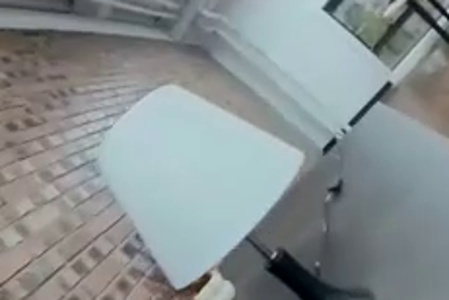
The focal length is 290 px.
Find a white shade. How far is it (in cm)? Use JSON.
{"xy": [195, 176], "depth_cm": 27.4}
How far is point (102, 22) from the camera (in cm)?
232.2
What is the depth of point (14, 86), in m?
1.101
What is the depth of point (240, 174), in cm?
27.0
